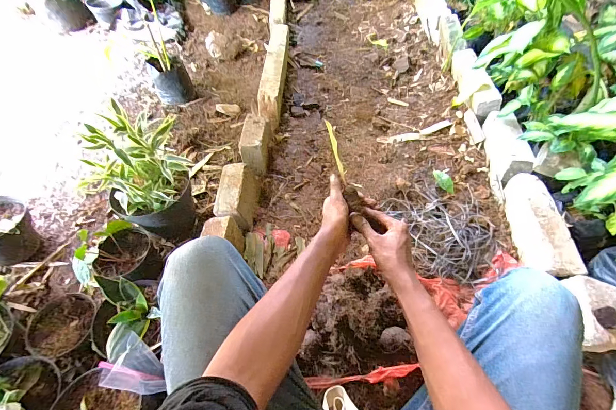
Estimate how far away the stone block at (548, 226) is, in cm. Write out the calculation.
Edges: (518, 173), (565, 276)
Real size ≈ 31.2 cm
Apparent size = √((565 − 518)² + (276 − 173)²) = 113 px
Focal length ≈ 310 px
Distance from the camera = focal length × real size ÷ apparent size = 310 × 31.2 ÷ 113 = 85.6 cm
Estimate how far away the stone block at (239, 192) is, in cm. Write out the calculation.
Edges: (249, 167), (236, 223)
Real size ≈ 17.6 cm
Apparent size = √((249 − 236)² + (223 − 167)²) = 57 px
Distance from the camera = focal length × real size ÷ apparent size = 310 × 17.6 ÷ 57 = 95.7 cm
